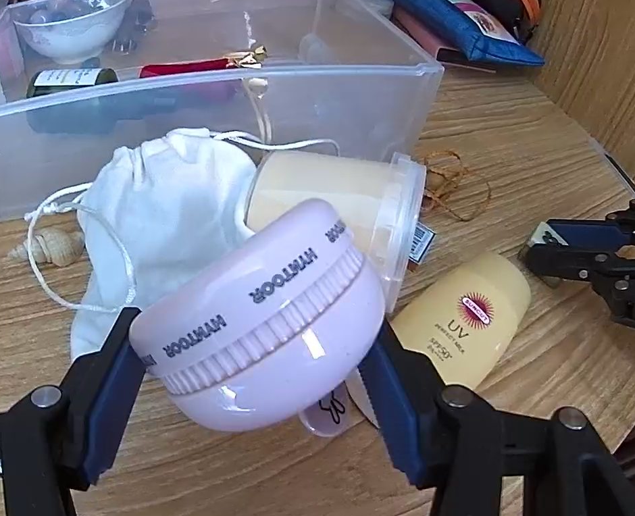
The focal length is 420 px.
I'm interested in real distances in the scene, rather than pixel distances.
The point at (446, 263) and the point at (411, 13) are 12.5 inches apart.
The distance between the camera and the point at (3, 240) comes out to 6.8 inches.
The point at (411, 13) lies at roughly 15.4 inches from the camera.
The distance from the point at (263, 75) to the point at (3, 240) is 6.3 inches.
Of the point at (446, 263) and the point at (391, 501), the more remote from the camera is the point at (446, 263).
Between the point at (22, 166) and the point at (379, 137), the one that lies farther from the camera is the point at (379, 137).
